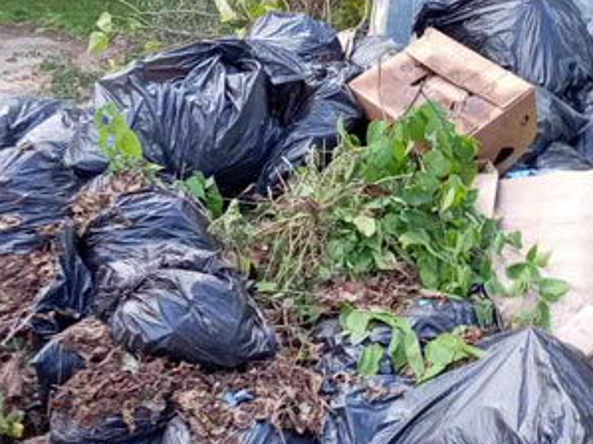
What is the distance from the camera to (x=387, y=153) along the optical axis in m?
3.46

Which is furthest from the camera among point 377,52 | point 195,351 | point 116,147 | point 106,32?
point 106,32

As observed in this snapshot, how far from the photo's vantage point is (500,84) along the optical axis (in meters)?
3.92

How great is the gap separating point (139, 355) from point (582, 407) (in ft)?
3.58

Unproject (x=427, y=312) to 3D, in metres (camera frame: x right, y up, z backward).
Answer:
(0.35, -0.24, -3.15)

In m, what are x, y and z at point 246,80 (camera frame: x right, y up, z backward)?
(-0.15, 0.44, -3.75)

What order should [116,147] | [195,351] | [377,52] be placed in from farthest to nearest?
1. [377,52]
2. [116,147]
3. [195,351]

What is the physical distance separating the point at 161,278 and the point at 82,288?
0.34m

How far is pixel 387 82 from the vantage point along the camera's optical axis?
4.01 m

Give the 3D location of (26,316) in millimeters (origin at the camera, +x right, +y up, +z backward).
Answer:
(-704, -249, -3204)

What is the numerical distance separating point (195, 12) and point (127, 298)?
3255mm

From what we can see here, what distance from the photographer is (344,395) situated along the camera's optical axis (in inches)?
116

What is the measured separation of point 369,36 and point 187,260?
1.96 metres

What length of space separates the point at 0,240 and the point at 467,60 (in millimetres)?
1640

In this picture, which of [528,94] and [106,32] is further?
[106,32]

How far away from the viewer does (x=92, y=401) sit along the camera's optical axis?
9.50ft

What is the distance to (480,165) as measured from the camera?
3.76 metres

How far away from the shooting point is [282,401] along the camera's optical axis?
2.92m

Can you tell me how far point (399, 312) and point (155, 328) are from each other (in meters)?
0.66

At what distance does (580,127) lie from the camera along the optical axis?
174 inches

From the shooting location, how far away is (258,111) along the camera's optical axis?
3.75 m

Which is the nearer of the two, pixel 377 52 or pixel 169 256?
pixel 169 256

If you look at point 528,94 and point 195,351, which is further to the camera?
point 528,94
